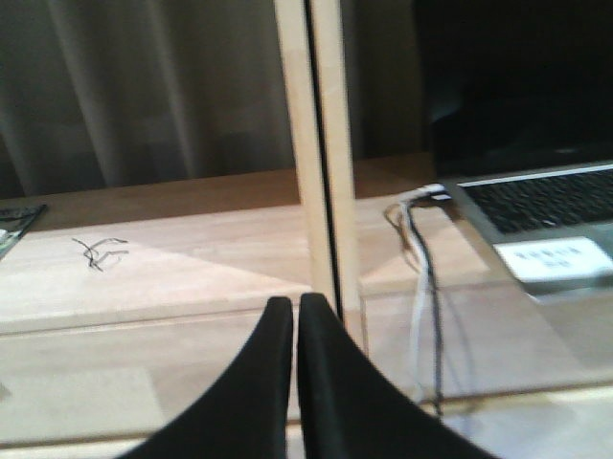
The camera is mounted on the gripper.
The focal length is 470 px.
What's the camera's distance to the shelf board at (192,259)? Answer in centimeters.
48.4 cm.

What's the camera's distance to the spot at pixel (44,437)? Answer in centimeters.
49.2 cm.

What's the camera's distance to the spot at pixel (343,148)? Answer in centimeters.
36.7 cm.

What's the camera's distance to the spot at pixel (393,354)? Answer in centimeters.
45.4 cm.

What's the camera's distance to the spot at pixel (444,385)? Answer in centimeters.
47.4 cm.

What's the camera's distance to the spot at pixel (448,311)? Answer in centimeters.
43.6 cm.

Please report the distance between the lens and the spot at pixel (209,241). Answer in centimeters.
51.5 cm.

